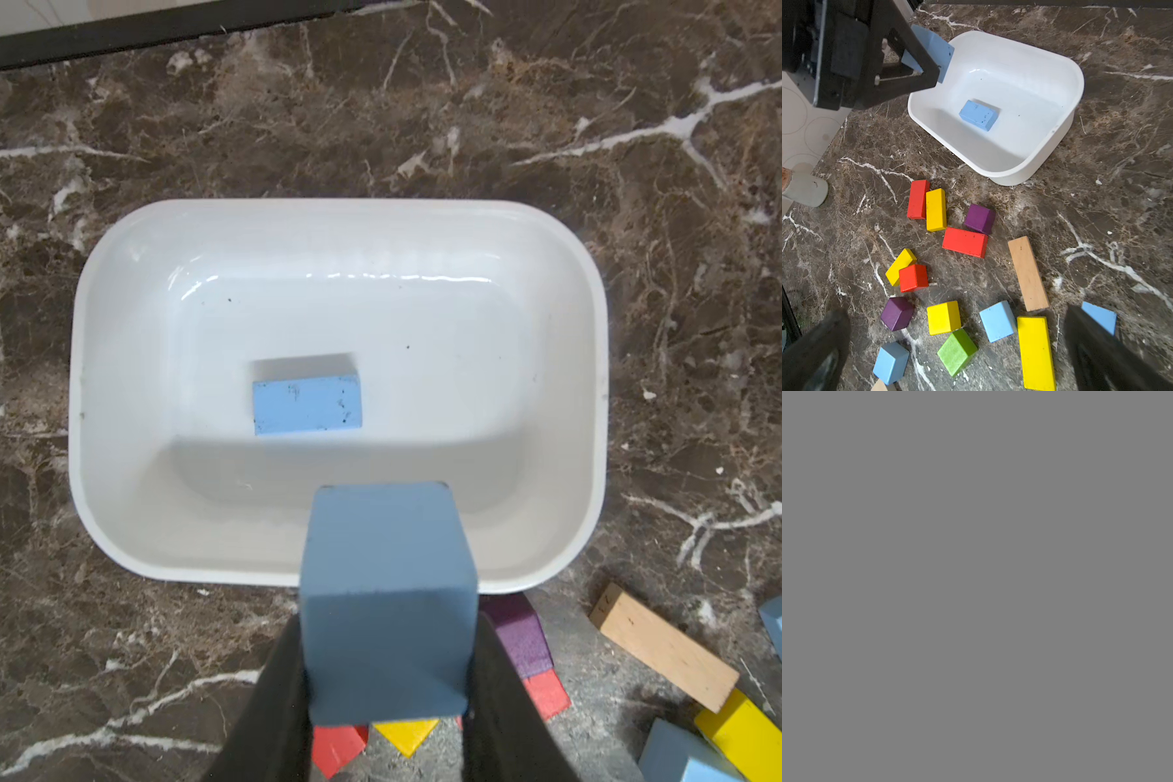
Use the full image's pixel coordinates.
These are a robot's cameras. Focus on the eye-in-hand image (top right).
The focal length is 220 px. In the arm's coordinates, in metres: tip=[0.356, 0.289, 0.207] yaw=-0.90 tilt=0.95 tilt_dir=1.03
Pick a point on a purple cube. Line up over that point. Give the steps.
Purple cube: pixel (979, 219)
Where the gripper would land: (1027, 304)
Error right in the image ≈ -0.047 m
Error up in the image ≈ 0.094 m
Image right, in the arm's axes = (cos(yaw), sin(yaw)) = (cos(-0.90), sin(-0.90)) = (0.622, -0.783)
Image up, in the arm's axes = (-sin(yaw), cos(yaw)) = (0.783, 0.622)
Move = error right × image right + error up × image up = -0.047 × (0.622, -0.783) + 0.094 × (0.783, 0.622) = (0.044, 0.095) m
Goal = tip + move = (0.356, 0.289) + (0.044, 0.095) = (0.400, 0.384) m
Distance to move = √(0.044² + 0.095²) = 0.105 m
Lined up to begin with (within 0.02 m)? 0.105 ≥ 0.02, so no
